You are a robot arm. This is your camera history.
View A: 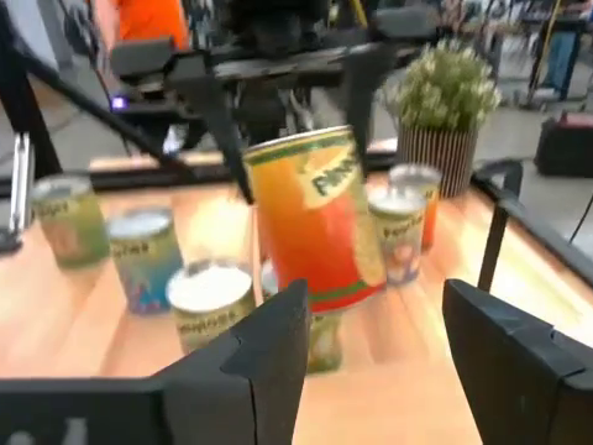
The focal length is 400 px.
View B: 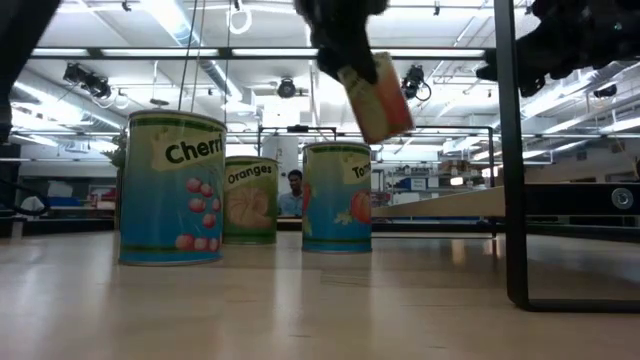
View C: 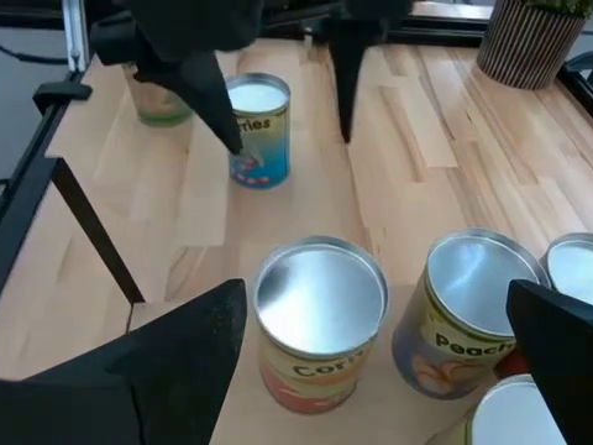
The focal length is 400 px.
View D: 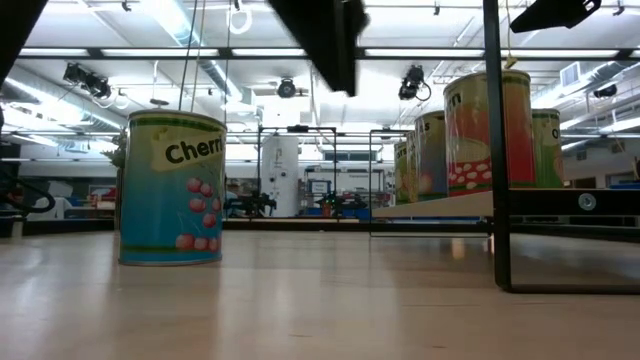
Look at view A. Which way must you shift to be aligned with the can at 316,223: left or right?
Left

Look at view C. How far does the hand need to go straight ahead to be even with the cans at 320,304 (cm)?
About 7.6 cm

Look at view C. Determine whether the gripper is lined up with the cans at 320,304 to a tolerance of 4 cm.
No

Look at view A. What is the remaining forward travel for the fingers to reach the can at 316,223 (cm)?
About 9.9 cm

